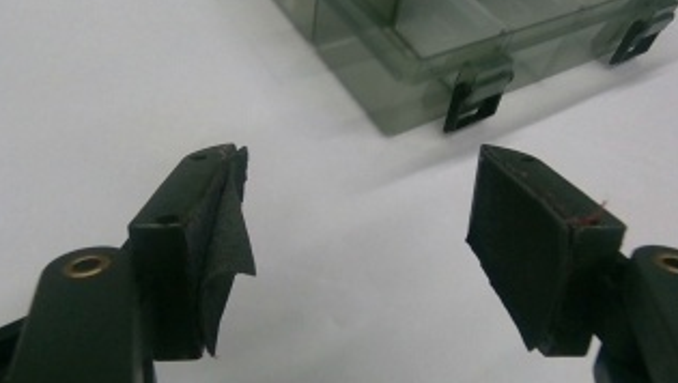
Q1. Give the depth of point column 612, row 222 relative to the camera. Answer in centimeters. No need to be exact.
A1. 8 cm

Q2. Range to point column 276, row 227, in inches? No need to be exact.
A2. 7 in

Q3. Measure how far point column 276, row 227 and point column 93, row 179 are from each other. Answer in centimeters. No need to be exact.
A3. 7 cm

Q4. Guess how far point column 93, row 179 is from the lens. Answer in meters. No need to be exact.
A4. 0.17 m

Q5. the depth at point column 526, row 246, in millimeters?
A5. 88 mm

